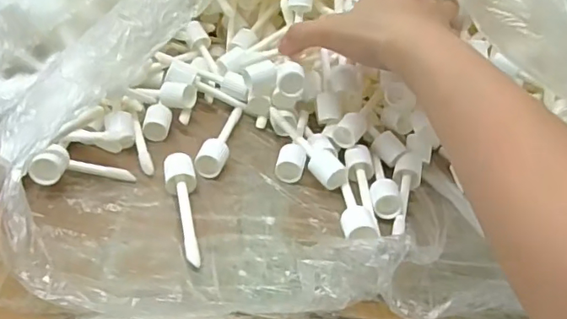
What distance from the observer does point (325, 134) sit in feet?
1.266

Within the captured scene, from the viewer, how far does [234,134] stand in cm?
39.9

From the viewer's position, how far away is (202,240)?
302 millimetres

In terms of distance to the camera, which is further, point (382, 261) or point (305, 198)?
point (305, 198)

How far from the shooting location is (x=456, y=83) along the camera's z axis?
26.8cm

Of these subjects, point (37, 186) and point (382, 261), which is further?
point (37, 186)

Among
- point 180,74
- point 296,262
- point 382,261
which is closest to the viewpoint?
point 382,261

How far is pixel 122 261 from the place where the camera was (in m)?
0.290

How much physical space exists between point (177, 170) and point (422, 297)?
16.1 cm

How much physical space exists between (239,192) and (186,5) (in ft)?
0.406

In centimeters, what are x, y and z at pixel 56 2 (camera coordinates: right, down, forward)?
(-15.0, -10.4, 35.9)

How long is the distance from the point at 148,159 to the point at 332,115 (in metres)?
0.135

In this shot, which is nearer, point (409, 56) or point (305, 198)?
point (409, 56)

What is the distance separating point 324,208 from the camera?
1.109 ft

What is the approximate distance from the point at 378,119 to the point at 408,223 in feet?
0.338

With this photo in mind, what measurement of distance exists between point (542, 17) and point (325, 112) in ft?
0.515

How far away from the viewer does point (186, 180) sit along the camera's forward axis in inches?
13.13

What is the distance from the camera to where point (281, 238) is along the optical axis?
12.31 inches

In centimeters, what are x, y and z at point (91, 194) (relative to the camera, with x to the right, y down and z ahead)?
(-11.7, 2.1, 33.0)

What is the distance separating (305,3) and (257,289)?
230mm

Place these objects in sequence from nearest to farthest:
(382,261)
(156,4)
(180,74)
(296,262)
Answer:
(382,261) → (296,262) → (156,4) → (180,74)

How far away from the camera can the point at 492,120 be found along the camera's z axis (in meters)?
0.242

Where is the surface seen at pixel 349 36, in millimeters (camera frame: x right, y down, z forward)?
(41, -76, 335)
